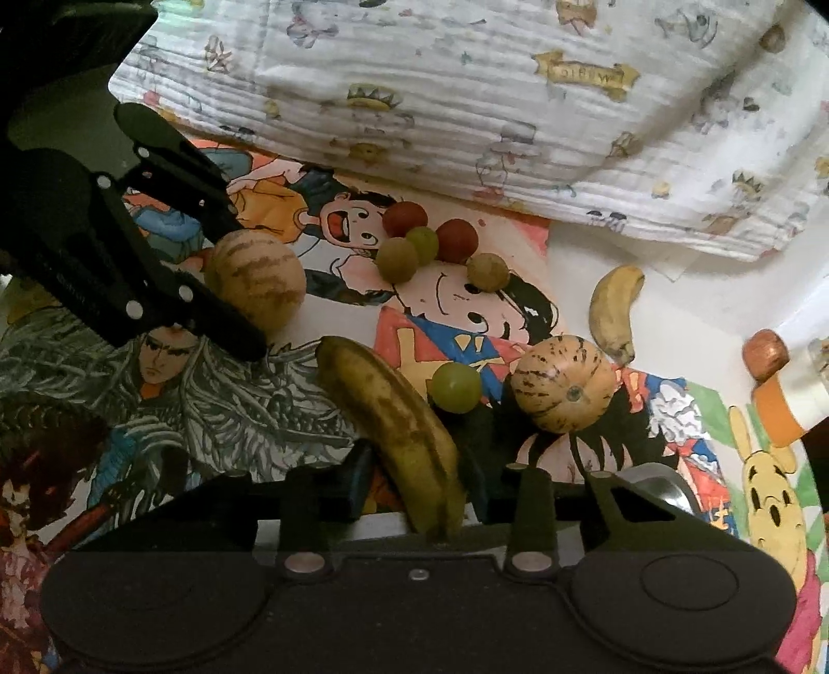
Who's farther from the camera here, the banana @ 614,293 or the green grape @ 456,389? The banana
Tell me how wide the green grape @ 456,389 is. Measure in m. 0.025 meters
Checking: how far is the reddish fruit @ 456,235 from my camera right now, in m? 0.257 meters
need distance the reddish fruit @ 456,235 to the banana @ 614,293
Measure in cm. 13.0 centimeters
